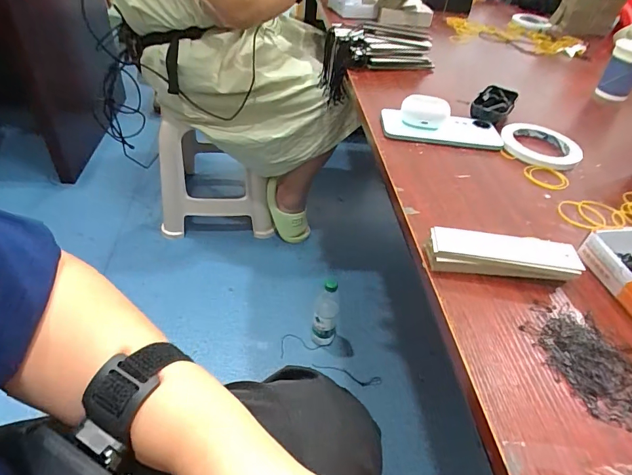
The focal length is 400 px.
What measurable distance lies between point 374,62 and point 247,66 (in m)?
0.390

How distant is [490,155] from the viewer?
535mm

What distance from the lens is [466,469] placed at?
89.1 centimetres

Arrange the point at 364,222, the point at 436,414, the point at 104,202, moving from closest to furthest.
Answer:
the point at 436,414
the point at 104,202
the point at 364,222

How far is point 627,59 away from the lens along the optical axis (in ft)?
2.378

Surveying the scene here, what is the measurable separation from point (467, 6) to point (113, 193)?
52.91 inches

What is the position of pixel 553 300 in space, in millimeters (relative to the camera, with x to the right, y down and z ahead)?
(202, 53, 342)

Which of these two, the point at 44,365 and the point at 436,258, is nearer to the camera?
the point at 44,365

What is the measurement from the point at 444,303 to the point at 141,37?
1.036m

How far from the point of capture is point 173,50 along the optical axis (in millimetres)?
974

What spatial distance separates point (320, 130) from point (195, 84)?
0.331 metres

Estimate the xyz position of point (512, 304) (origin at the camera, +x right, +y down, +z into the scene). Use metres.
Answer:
(0.163, 0.055, 0.334)

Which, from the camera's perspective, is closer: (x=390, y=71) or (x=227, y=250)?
(x=390, y=71)

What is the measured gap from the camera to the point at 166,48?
3.218 ft

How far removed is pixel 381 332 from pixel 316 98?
2.264 feet

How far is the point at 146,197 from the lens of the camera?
1473 mm

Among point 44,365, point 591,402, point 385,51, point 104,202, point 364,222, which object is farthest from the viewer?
point 364,222

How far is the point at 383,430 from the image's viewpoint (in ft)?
3.243

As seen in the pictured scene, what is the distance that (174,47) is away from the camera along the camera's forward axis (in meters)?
0.972

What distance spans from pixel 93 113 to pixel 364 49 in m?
1.224

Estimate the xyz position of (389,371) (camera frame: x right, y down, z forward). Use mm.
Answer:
(202, 367, 1099)

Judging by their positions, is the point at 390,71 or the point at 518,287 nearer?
the point at 518,287

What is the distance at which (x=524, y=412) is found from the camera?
0.868ft
